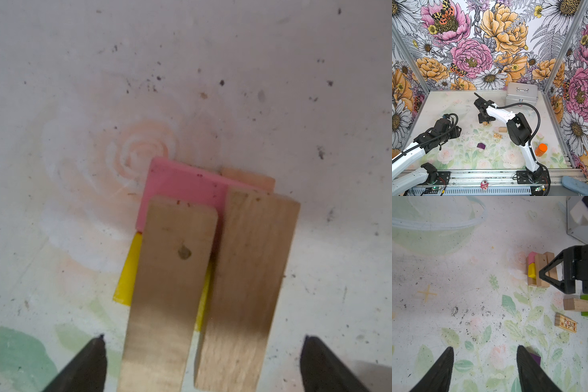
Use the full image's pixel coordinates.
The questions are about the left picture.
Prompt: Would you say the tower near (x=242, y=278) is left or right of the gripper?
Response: Right

